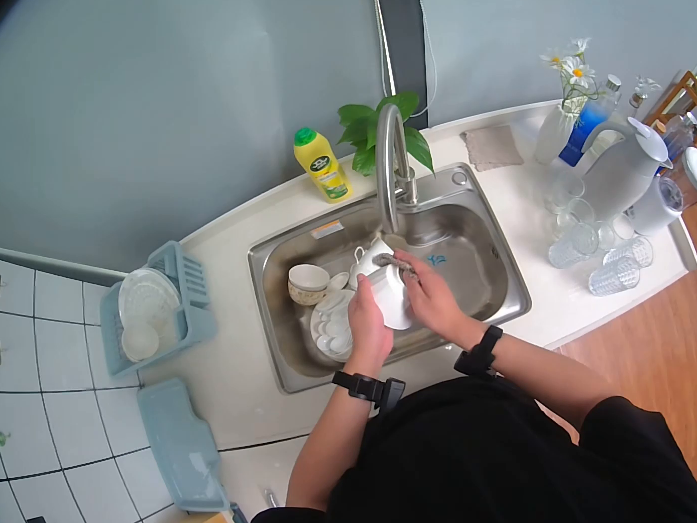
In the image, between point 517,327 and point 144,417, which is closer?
point 517,327

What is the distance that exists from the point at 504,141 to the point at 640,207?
1.331 ft

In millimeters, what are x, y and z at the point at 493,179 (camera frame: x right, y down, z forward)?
(341, -206, 669)

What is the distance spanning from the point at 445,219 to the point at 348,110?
0.395 metres

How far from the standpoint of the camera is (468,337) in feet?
1.352

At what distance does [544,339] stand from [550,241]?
8.96 inches

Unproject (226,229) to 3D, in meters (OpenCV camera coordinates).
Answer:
(-0.338, -0.092, 0.806)

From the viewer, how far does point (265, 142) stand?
0.802 metres

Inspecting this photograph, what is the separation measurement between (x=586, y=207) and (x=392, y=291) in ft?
1.547

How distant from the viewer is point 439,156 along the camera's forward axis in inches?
28.62

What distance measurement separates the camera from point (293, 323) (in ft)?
2.891

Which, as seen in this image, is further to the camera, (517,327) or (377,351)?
(517,327)

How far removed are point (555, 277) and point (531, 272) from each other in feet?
0.212

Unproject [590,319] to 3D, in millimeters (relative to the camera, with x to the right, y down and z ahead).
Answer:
(535, 119, 524)

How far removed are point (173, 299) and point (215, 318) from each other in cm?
13.0

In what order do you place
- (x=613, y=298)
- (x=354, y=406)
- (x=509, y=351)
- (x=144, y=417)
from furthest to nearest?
(x=144, y=417), (x=613, y=298), (x=354, y=406), (x=509, y=351)

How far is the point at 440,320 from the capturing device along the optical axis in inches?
16.96

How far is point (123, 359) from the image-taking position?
0.729 meters

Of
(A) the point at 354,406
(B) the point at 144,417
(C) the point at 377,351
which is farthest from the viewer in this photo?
(B) the point at 144,417

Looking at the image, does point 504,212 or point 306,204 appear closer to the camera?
point 504,212

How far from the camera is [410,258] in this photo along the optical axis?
487 millimetres

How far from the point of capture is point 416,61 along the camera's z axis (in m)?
0.583

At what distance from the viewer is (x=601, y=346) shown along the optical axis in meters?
1.098
